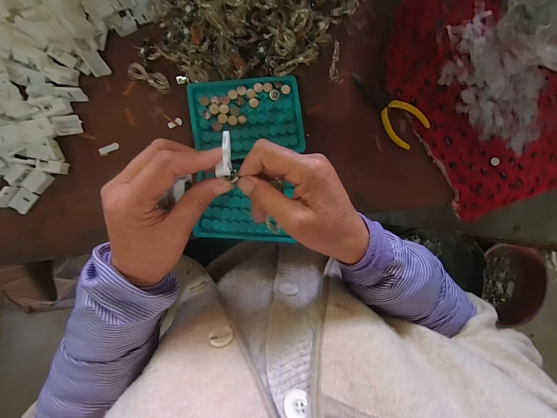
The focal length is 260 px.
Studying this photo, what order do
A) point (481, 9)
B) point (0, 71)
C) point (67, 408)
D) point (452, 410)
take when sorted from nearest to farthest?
point (452, 410) < point (67, 408) < point (0, 71) < point (481, 9)

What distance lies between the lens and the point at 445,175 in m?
0.36

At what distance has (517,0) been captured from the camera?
1.135ft

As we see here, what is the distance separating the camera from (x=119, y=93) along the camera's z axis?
31.6cm

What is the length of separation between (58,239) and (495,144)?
595 millimetres

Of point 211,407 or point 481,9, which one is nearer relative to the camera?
point 211,407

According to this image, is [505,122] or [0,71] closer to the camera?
[0,71]

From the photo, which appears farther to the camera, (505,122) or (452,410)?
(505,122)

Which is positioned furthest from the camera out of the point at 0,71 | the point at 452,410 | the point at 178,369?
the point at 0,71

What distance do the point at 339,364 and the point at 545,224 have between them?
490 millimetres

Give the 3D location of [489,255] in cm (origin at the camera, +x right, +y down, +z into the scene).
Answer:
(98.7, 21.6, 119.4)

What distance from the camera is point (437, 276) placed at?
27.3 centimetres

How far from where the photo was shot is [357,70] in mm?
344

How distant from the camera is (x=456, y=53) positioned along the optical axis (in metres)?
0.36

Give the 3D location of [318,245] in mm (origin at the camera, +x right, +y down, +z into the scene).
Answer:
(34, 31, 214)

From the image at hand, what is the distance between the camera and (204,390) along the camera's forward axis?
200 millimetres

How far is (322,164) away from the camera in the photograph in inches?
8.00

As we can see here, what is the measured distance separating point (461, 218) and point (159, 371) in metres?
0.43

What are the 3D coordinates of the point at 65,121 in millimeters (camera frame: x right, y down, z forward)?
(-249, -103, 299)

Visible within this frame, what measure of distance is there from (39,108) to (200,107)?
0.583 feet

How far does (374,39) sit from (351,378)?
39.9 cm

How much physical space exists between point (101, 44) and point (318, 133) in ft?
0.94

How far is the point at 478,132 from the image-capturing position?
36.1cm
